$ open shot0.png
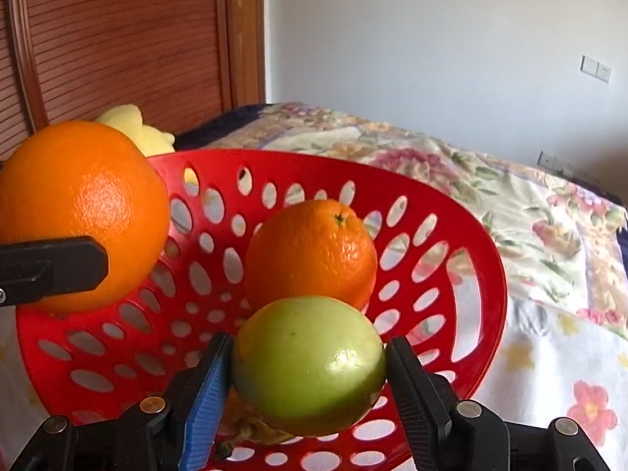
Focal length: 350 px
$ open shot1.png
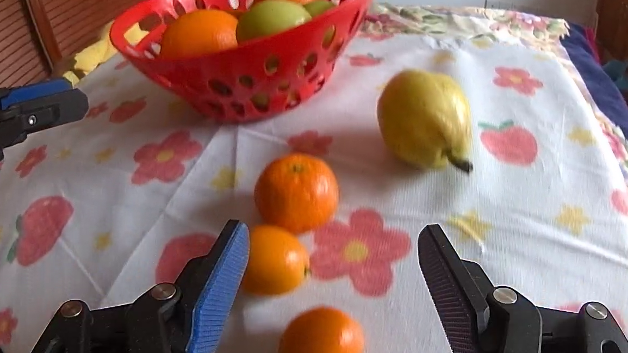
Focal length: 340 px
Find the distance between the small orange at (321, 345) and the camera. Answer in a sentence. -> That's 11.0 centimeters.
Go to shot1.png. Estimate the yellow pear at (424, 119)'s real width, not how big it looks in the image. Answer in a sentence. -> It's about 5.8 centimeters across.
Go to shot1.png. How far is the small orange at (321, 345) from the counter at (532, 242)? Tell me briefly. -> Best guess: 12.9 centimeters.
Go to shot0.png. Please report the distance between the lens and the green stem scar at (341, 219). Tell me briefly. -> 17.6 centimeters, roughly.
